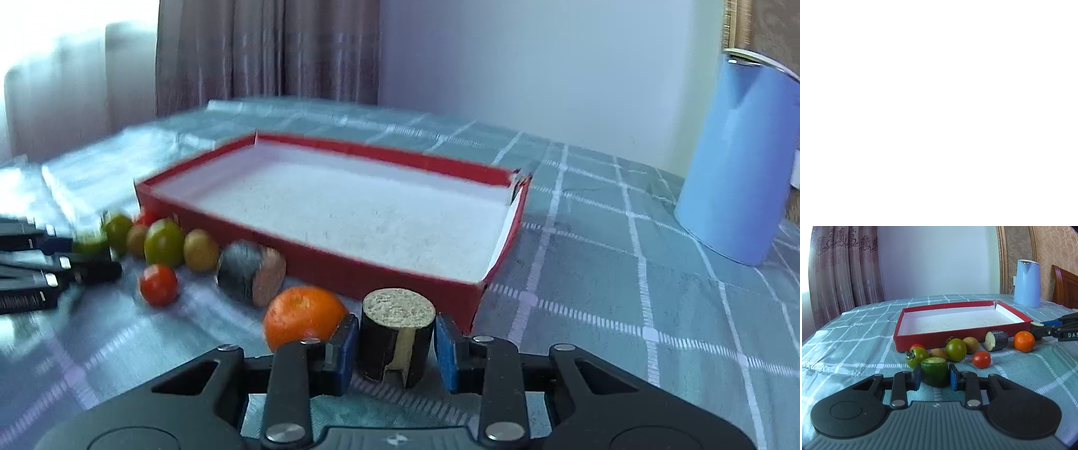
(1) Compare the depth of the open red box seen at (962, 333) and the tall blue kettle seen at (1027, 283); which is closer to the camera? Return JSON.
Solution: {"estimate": "open red box"}
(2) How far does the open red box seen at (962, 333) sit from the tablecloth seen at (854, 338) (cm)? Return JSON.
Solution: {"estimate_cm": 27.7}
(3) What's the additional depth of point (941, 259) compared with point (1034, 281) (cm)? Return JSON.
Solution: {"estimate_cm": 64.1}
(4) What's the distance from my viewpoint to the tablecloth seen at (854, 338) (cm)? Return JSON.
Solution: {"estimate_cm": 29.4}
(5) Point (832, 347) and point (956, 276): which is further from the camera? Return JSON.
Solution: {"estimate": "point (956, 276)"}
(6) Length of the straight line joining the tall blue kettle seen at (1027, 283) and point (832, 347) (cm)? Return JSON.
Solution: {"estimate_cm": 78.0}
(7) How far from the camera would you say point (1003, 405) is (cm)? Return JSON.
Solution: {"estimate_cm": 5.3}
